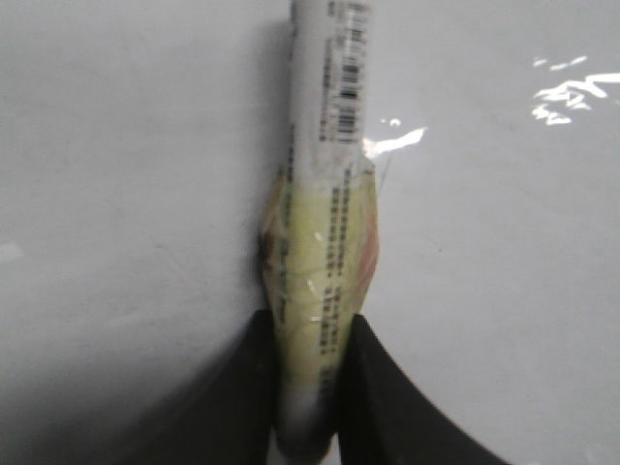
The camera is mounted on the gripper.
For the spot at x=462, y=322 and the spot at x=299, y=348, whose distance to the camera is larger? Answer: The spot at x=462, y=322.
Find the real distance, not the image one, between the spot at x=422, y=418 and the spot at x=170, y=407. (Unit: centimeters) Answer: 7 centimeters.
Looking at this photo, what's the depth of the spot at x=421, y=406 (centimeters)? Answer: 8 centimeters.
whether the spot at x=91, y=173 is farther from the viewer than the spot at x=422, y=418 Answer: Yep.
